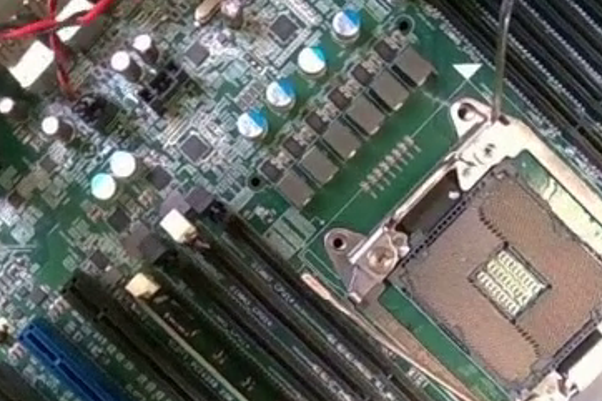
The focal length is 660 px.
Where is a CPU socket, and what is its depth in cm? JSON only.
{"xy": [513, 282], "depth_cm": 20.7}
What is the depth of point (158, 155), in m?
0.21
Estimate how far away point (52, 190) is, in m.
0.21
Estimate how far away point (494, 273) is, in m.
0.21
